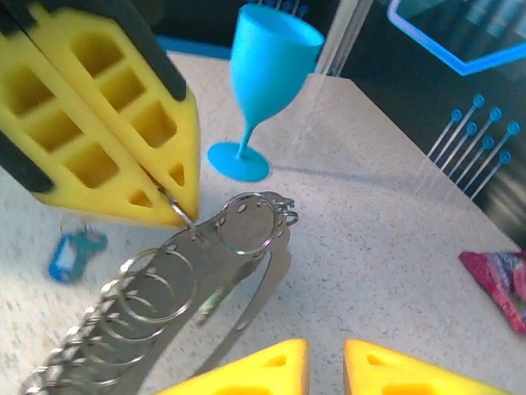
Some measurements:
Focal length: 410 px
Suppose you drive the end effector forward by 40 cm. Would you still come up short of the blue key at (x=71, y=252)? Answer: No.
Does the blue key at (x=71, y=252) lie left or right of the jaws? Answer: Hmm, left.
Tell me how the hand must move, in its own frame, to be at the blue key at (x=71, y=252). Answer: It's 19.2 cm to the left, 9.3 cm down and 19.2 cm forward in the gripper's frame.
